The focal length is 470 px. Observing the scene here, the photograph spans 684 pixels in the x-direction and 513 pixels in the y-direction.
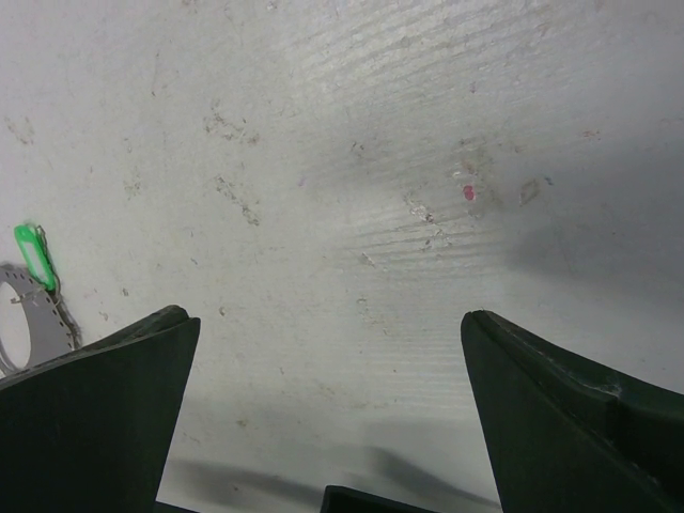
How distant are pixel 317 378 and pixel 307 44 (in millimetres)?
158

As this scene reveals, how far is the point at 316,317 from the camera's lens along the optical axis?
0.732 ft

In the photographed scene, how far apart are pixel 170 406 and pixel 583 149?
0.143 m

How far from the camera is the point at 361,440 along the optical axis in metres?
0.246

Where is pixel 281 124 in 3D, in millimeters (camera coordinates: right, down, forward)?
(-25, -54, 189)

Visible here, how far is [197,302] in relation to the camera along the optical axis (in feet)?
0.849

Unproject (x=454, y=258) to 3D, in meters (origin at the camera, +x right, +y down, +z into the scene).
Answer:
(0.043, 0.001, 0.179)

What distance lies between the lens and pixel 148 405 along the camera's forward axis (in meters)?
0.108

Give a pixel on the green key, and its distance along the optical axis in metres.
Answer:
(34, 254), 0.307 metres

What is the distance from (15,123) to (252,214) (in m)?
0.168

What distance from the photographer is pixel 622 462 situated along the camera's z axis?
6.7 centimetres

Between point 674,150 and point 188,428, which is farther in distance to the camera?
point 188,428

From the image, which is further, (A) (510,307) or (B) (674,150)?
(A) (510,307)

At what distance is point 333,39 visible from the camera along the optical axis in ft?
0.542

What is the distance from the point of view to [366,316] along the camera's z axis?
210 millimetres

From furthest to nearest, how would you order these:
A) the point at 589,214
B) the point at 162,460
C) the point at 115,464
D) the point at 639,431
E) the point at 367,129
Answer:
the point at 367,129 → the point at 589,214 → the point at 162,460 → the point at 115,464 → the point at 639,431

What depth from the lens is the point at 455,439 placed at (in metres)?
0.217

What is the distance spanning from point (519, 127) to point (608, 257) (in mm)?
52
